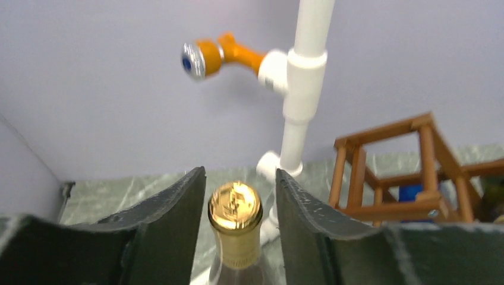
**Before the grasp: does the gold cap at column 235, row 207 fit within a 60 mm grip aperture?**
yes

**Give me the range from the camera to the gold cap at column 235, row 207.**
5.1 in

